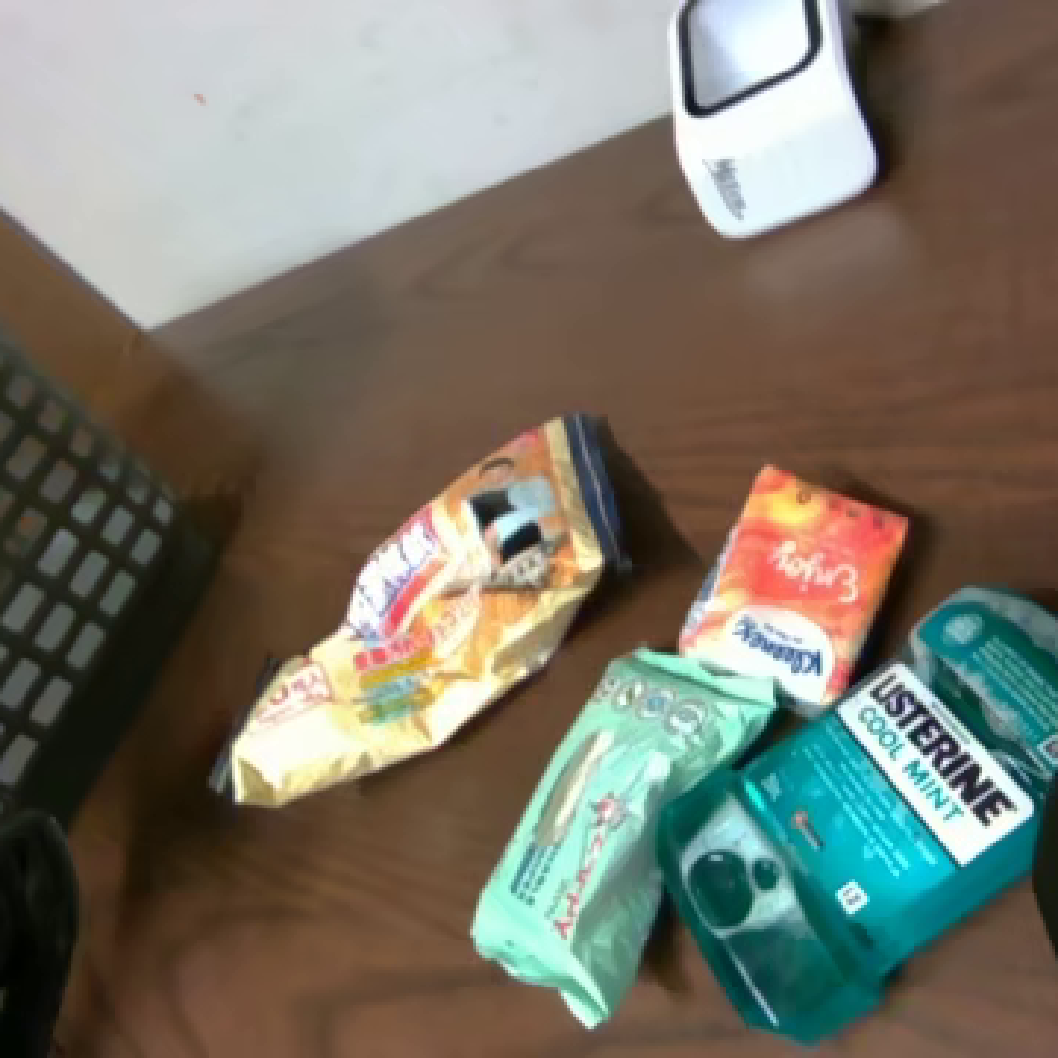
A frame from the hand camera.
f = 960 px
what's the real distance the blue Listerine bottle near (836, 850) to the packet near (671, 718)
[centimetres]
Estimated: 6.7 centimetres.
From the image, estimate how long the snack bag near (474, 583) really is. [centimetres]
19.2 centimetres.
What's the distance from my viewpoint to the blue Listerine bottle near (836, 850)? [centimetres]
Roughly 25.0 centimetres from the viewpoint.
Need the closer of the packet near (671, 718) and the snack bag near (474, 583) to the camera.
The closer one is the packet.
